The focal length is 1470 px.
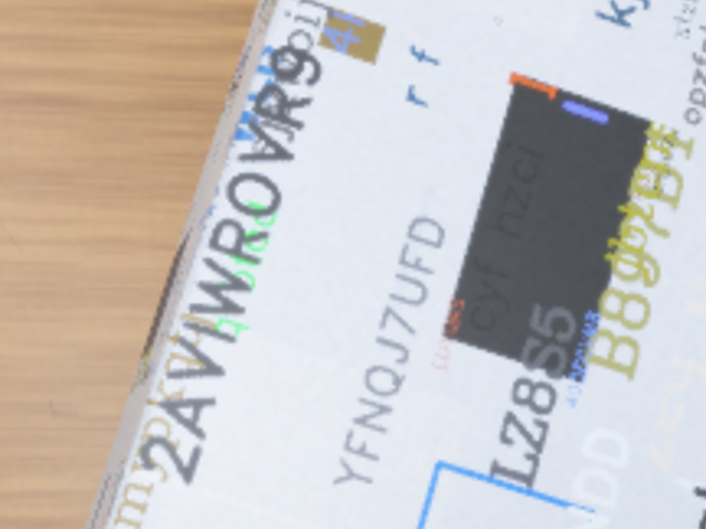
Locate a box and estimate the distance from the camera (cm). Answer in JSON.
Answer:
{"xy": [504, 285], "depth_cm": 18.2}

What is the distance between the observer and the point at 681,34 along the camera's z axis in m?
0.191

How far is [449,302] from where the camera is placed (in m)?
0.180

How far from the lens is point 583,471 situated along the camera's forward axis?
0.180 meters

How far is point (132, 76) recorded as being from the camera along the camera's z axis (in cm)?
25.0

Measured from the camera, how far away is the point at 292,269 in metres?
0.176

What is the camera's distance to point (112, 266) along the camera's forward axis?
24.5 centimetres
